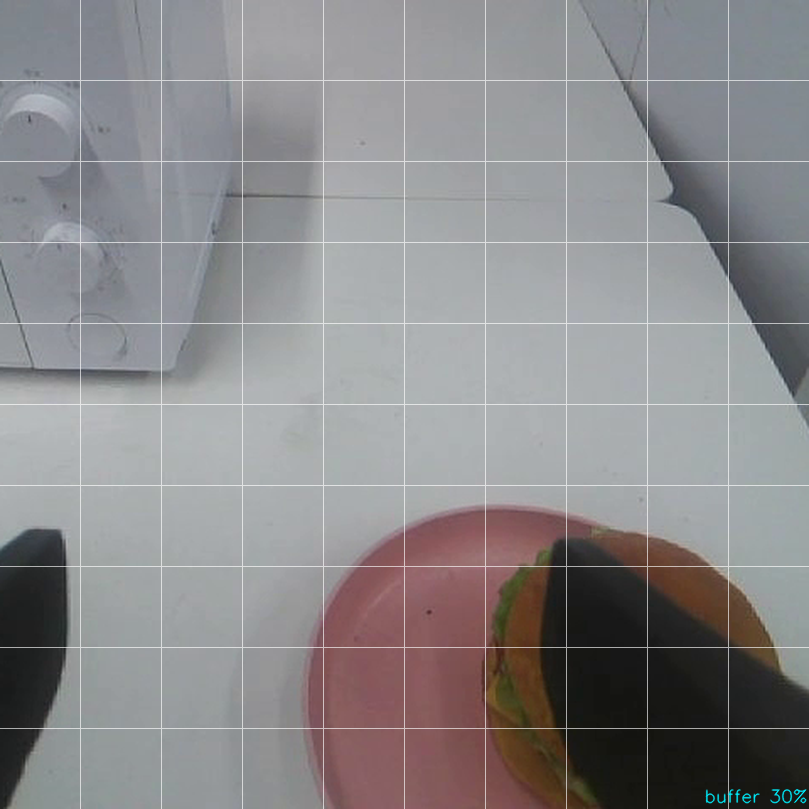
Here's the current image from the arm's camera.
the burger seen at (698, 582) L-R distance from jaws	Right by 15 centimeters.
